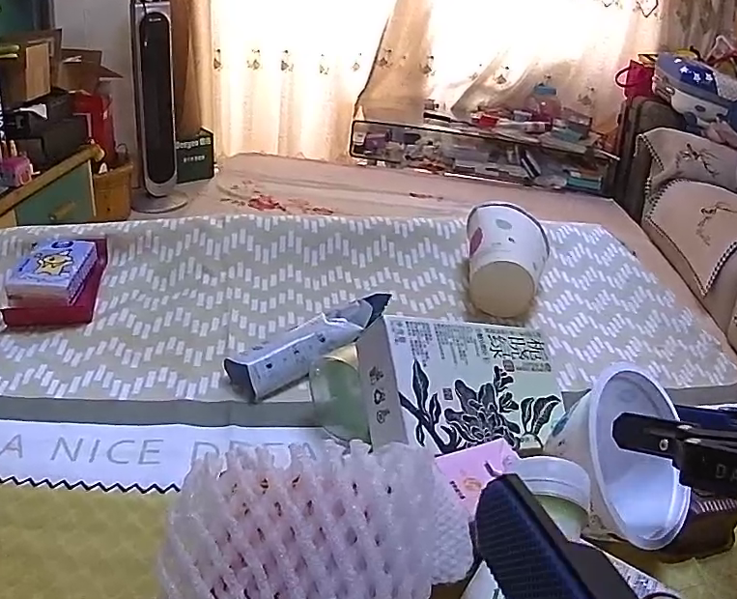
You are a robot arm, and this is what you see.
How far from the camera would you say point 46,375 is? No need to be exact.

About 35 centimeters.

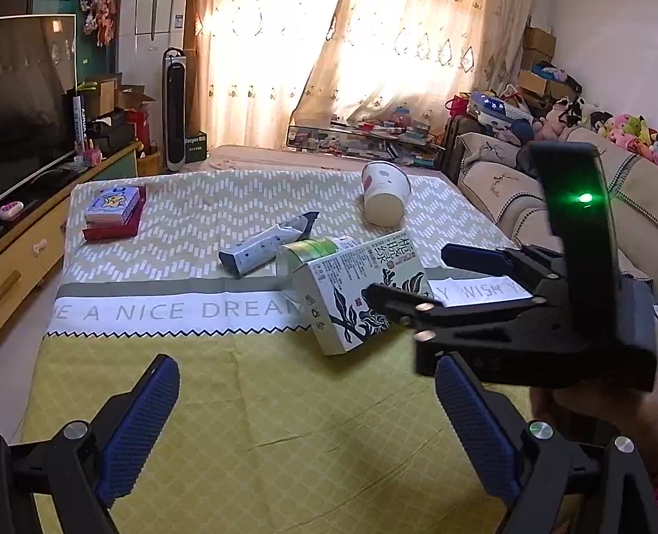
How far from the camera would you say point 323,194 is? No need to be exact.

About 51 centimeters.

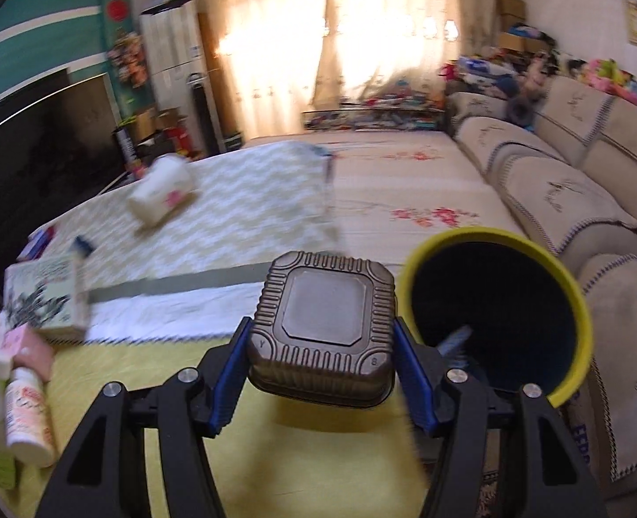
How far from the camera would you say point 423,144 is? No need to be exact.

About 182 centimeters.

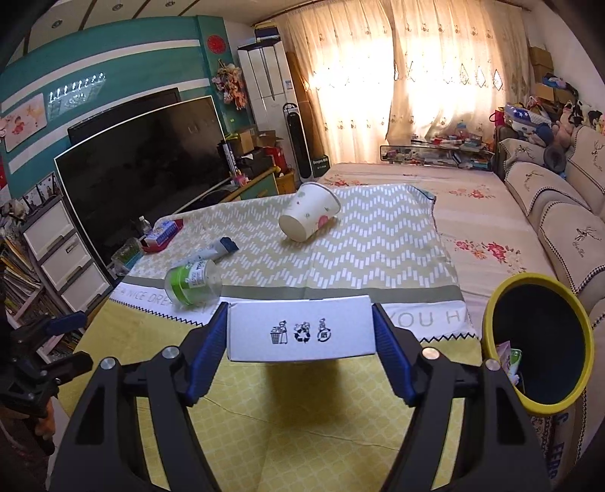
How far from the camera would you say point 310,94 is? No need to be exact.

About 241 centimeters.

